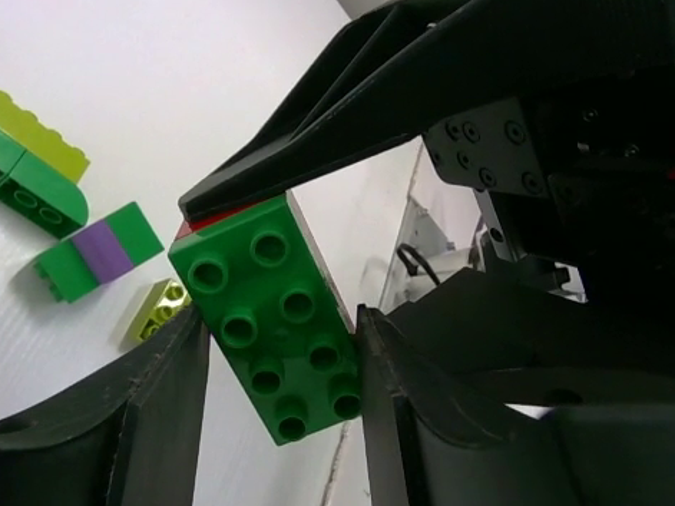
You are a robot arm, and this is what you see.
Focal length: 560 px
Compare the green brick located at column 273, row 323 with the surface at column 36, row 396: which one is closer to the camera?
green brick located at column 273, row 323

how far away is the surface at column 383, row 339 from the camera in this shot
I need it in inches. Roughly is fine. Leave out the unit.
5

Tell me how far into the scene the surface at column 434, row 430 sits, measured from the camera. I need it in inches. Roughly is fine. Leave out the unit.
3

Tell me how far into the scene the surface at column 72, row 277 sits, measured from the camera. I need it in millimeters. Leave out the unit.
297

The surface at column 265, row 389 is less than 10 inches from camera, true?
Yes.

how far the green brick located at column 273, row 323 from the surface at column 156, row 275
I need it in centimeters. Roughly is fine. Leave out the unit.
25

